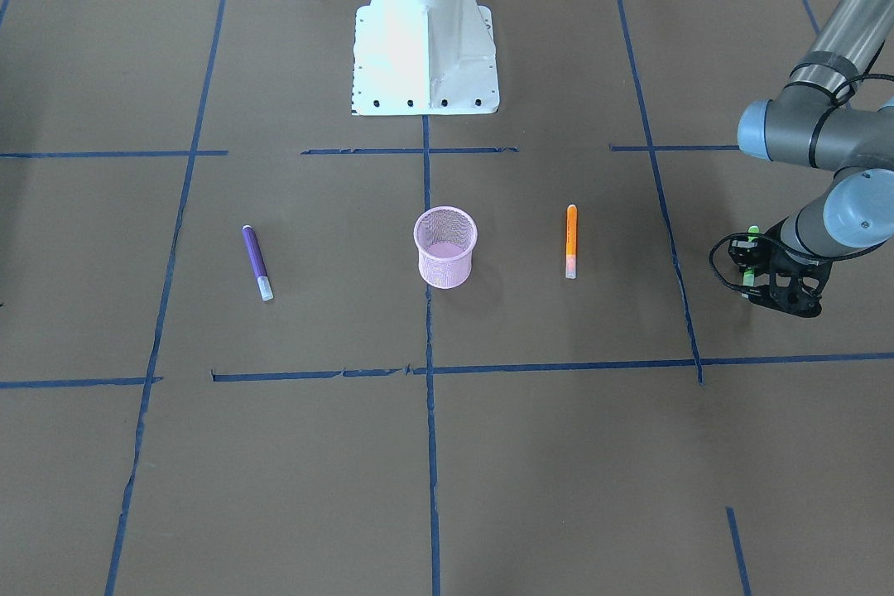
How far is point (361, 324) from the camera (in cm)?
85.7
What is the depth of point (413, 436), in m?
0.797
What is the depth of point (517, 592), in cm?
72.2
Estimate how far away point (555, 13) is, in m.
1.141
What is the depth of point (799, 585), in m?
0.740
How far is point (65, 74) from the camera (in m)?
1.031
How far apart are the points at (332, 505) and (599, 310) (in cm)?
47.9
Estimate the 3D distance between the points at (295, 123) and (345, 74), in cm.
14.3
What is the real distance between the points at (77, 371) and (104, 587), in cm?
29.4
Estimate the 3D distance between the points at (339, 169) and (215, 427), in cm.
45.9
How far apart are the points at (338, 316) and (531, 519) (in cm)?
40.1
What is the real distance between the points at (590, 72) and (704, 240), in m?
0.397
